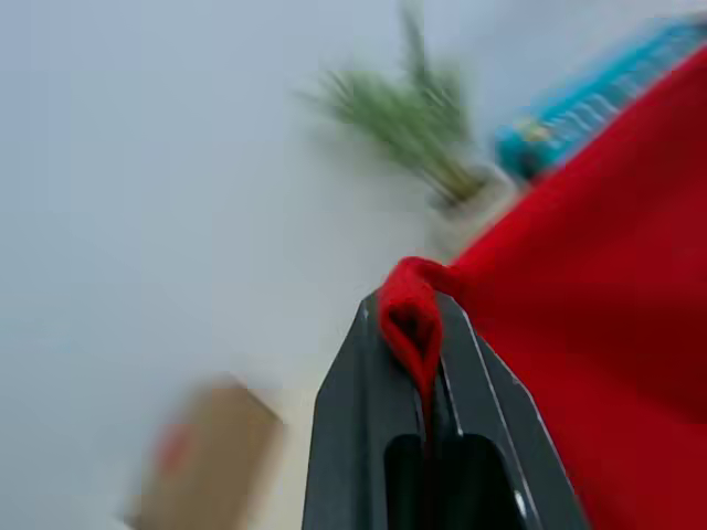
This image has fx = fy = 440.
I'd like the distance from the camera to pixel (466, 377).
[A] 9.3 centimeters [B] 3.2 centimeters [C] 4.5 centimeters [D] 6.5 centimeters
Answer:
[D] 6.5 centimeters
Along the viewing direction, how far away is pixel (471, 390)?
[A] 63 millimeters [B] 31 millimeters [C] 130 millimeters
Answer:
[A] 63 millimeters
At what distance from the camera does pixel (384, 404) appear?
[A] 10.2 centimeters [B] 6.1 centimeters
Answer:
[B] 6.1 centimeters
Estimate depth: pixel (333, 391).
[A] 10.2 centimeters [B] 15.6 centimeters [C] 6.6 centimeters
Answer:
[C] 6.6 centimeters
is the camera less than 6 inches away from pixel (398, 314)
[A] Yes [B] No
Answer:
[A] Yes
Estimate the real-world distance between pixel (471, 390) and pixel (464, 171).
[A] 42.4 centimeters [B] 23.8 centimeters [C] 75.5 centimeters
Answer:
[A] 42.4 centimeters
